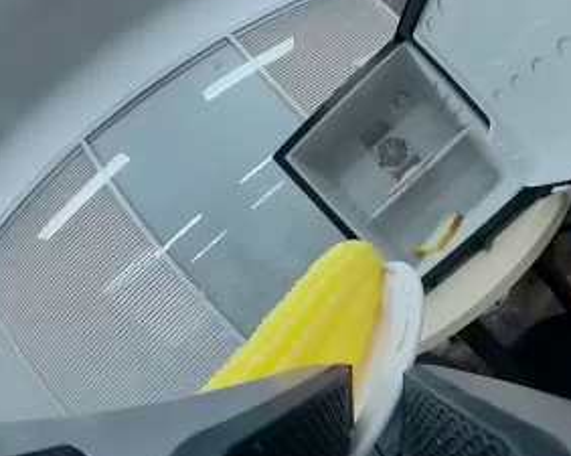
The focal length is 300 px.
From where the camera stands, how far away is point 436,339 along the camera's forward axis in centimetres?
49.1

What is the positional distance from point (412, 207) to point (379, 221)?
0.102 m

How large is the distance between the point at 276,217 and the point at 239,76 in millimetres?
950

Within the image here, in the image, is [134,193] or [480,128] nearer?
[480,128]

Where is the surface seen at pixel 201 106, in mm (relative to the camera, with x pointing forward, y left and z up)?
(1848, 533, 727)

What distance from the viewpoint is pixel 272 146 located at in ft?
5.910

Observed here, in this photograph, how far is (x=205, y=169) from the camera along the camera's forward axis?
1.781m

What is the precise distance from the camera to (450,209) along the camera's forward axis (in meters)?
0.754

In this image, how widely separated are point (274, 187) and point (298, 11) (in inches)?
53.26

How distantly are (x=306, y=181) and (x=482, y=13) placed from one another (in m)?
0.472

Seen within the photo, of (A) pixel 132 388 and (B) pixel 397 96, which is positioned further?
(A) pixel 132 388

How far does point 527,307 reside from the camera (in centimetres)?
112.4

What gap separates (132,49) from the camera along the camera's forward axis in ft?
6.288

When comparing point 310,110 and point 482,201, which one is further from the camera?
point 310,110

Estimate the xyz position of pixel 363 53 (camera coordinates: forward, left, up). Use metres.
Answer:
(1.908, -0.488, 1.221)

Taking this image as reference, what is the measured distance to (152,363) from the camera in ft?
5.433

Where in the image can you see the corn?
[302,317]

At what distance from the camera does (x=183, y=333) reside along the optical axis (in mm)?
1671
